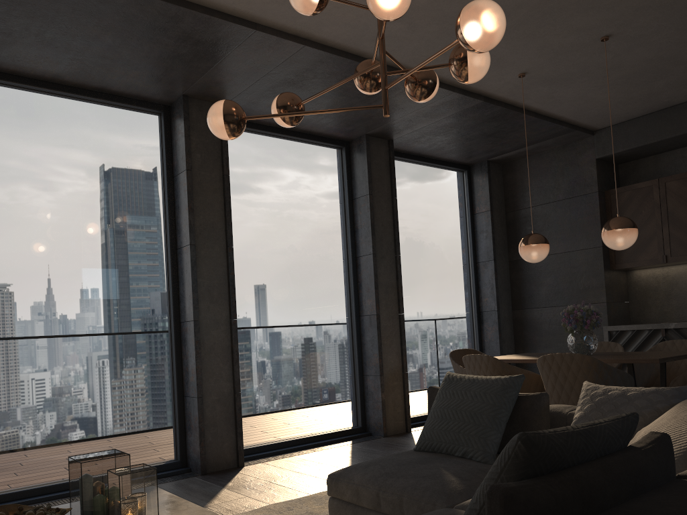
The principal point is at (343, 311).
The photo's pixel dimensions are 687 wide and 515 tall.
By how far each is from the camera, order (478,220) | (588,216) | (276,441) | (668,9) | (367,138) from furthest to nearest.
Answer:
1. (478,220)
2. (588,216)
3. (367,138)
4. (276,441)
5. (668,9)

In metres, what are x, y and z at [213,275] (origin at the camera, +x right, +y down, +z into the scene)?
(-1.05, -0.30, 4.80)

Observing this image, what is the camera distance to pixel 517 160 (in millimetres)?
7135

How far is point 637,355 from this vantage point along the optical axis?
13.2 ft

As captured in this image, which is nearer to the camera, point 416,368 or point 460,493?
point 460,493

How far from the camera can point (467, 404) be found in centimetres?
302

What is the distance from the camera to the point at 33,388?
4182 mm

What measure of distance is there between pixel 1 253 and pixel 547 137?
5.27 meters

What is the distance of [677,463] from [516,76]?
149 inches

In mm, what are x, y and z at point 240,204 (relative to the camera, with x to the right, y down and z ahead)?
(-922, -964, 5304)

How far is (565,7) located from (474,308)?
3.89 meters

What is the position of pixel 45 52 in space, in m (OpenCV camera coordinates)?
(-1.98, -1.72, 3.93)

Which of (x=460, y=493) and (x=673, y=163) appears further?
(x=673, y=163)

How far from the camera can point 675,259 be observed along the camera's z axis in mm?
5889

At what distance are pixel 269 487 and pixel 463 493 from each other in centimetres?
196

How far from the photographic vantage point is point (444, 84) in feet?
16.1

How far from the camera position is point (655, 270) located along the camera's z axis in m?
6.38

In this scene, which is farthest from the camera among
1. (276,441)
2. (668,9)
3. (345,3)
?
(276,441)

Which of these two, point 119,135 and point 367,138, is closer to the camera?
point 119,135

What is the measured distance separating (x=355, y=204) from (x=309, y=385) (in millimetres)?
1894

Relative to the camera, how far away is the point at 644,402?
8.23 feet

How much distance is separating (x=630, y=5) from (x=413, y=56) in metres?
1.45

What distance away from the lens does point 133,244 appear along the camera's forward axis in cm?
469
